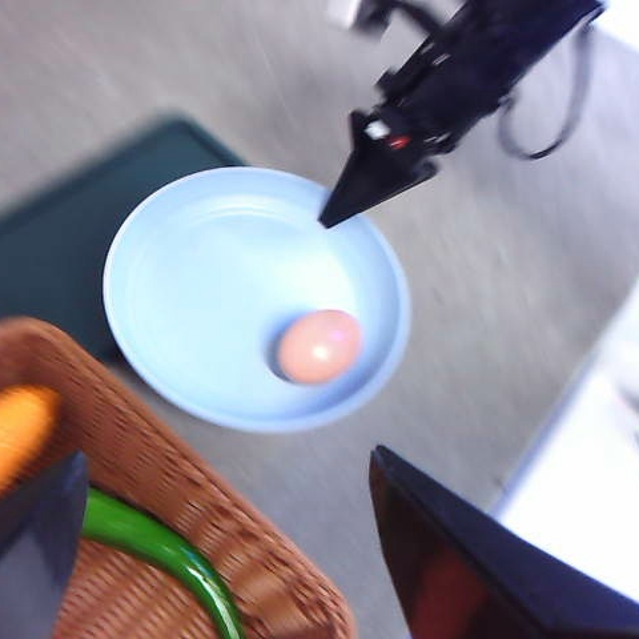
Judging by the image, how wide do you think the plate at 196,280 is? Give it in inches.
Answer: 8.6
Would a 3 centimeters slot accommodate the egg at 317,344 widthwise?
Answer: No
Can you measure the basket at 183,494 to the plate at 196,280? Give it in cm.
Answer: 16.3
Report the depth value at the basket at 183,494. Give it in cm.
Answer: 38.0
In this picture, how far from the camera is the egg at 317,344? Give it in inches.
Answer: 17.0
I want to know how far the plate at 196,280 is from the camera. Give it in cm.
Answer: 46.3
